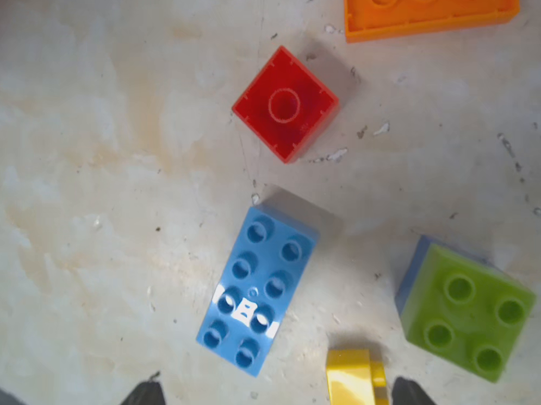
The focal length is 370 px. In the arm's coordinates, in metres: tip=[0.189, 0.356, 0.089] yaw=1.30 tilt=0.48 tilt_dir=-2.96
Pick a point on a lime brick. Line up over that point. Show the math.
Lime brick: pixel (465, 309)
Going straight down, the gripper lands at: (318, 291)
Gap right in the image: about 0.054 m
Gap up in the image: about 0.011 m (measured in the arm's xy plane; from this camera angle, the point appears below the landing spot)
Image right, in the arm's axes = (cos(yaw), sin(yaw)) = (cos(1.30), sin(1.30)) = (0.267, 0.964)
Image up, in the arm's axes = (-sin(yaw), cos(yaw)) = (-0.964, 0.267)
Move = gap right * image right + gap up * image up = 0.054 * (0.267, 0.964) + 0.011 * (-0.964, 0.267) = (0.004, 0.055) m
Target = tip + move = (0.189, 0.356) + (0.004, 0.055) = (0.193, 0.411) m
Distance to move = sqrt(0.004^2 + 0.055^2) = 0.055 m
Lined up before moving (within 0.02 m)? 0.055 >= 0.02, so no
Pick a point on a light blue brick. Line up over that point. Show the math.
Light blue brick: pixel (277, 241)
Going straight down, the gripper lands at: (318, 291)
Gap right in the image: about -0.015 m
Gap up in the image: about 0.025 m
Image right, in the arm's axes = (cos(yaw), sin(yaw)) = (cos(1.30), sin(1.30)) = (0.267, 0.964)
Image up, in the arm's axes = (-sin(yaw), cos(yaw)) = (-0.964, 0.267)
Move = gap right * image right + gap up * image up = -0.015 * (0.267, 0.964) + 0.025 * (-0.964, 0.267) = (-0.028, -0.008) m
Target = tip + move = (0.189, 0.356) + (-0.028, -0.008) = (0.161, 0.348) m
Distance to move = sqrt((-0.028)^2 + (-0.008)^2) = 0.029 m
Lined up before moving (within 0.02 m)? 0.029 >= 0.02, so no
